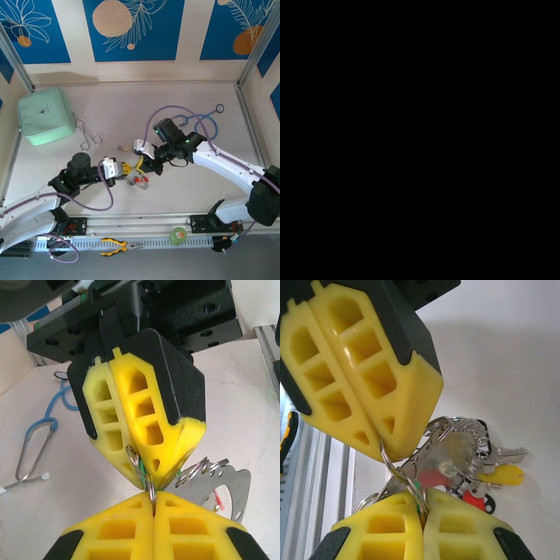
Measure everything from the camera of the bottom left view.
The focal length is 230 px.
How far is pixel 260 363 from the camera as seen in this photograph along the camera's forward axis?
470 mm

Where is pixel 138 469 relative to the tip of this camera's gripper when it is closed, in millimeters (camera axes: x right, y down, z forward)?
(-7, -13, 9)

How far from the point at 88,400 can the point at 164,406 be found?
3.9cm

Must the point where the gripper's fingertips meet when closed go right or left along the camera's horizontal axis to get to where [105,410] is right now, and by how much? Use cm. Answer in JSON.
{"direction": "left", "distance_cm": 2.2}

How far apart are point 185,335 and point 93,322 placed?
4.9 centimetres

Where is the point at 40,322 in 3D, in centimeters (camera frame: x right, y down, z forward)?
(-5.1, -5.0, 12.0)

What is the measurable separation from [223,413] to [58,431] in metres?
0.320

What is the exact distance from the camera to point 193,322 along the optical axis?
0.379ft

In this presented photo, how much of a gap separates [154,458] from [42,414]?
0.497 meters

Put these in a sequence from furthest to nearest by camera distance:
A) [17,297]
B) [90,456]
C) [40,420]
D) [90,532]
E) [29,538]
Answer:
[40,420] > [90,456] > [29,538] > [17,297] > [90,532]

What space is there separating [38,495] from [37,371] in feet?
1.743

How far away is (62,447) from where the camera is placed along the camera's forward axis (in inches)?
16.87

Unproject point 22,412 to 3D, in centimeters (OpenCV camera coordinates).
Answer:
(-28.6, -1.8, 57.1)

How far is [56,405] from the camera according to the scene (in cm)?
55.2

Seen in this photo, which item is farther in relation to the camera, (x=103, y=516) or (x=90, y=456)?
(x=90, y=456)

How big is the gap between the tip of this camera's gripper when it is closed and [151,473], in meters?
0.014

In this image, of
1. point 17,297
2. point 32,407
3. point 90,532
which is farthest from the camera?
point 32,407

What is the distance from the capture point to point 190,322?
11.5 cm

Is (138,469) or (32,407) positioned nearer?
(138,469)

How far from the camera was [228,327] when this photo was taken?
0.383 ft

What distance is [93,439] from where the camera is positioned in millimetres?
114

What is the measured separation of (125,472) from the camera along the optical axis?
0.362 ft

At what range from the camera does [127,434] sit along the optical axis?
10.3 cm

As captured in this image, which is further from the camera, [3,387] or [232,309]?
[3,387]

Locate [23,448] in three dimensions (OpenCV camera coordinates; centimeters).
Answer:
(-22.3, 5.5, 44.8)

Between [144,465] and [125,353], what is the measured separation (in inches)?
1.93

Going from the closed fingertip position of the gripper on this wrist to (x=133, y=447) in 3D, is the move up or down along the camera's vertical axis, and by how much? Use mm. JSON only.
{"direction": "up", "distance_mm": 22}
